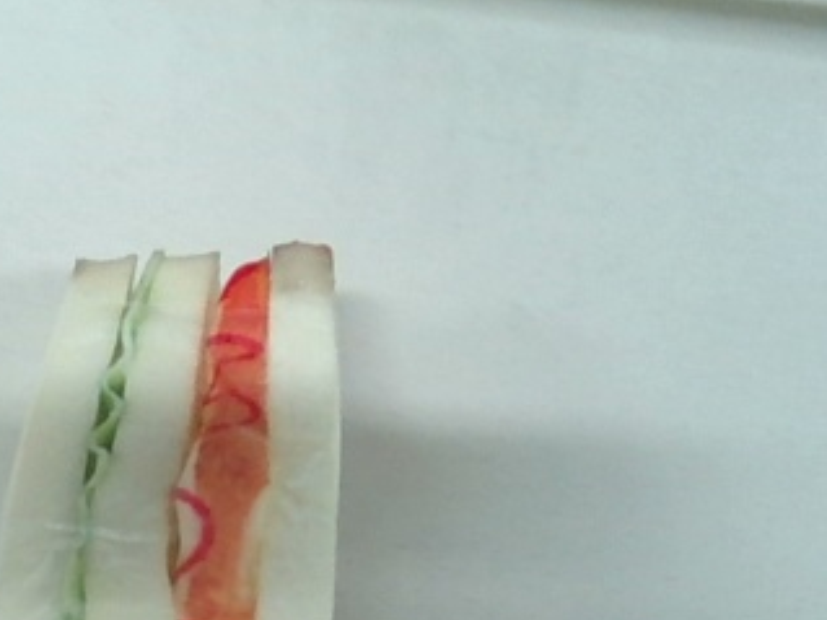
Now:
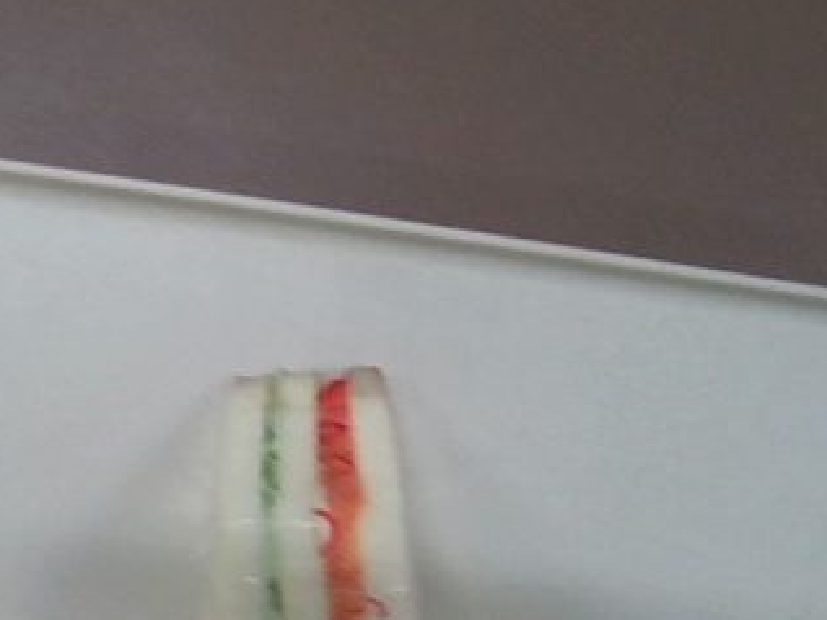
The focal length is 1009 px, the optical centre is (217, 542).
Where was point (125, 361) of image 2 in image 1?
[32, 193]
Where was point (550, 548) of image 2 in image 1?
[648, 423]
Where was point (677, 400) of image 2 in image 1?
[821, 201]
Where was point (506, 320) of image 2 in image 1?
[585, 95]
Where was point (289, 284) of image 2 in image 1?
[267, 56]
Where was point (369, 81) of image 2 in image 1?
out of view
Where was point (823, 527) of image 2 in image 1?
out of view
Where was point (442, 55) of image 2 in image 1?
out of view
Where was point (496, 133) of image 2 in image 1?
out of view
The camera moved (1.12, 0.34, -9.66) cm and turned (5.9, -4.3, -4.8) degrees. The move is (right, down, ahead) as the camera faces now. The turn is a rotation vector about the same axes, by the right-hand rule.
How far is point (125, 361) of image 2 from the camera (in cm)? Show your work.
Match in image 1: (32, 193)
Lens distortion: small
Corrected for the turn = (32, 193) rotated by (-5.9, 4.3, 4.8) degrees = (138, 298)
Parallax in y = 298 − 361 = -63 px
Pixels from centre = 298 − 542 = -244 px
Depth = (focal length × move down − pixels from centre × move ahead) ÷ parallax = (1009 × 0.34 − (-244) × (-9.66)) ÷ (-63) = (343.06 − 2357.04) ÷ (-63) = -2013.98 ÷ (-63) = 32.0 cm
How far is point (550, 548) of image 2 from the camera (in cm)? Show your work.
Match in image 1: (648, 423)
Lens distortion: small
Corrected for the turn = (648, 423) rotated by (-5.9, 4.3, 4.8) degrees = (743, 566)
Parallax in x = 743 − 550 = 193 px
Pixels from centre = 743 − 217 = 526 px
Depth = (focal length × move right − pixels from centre × move ahead) ÷ parallax = (1009 × 1.12 − 526 × (-9.66)) ÷ 193 = (1130.08 − (-5081.16)) ÷ 193 = 6211.24 ÷ 193 = 32.2 cm
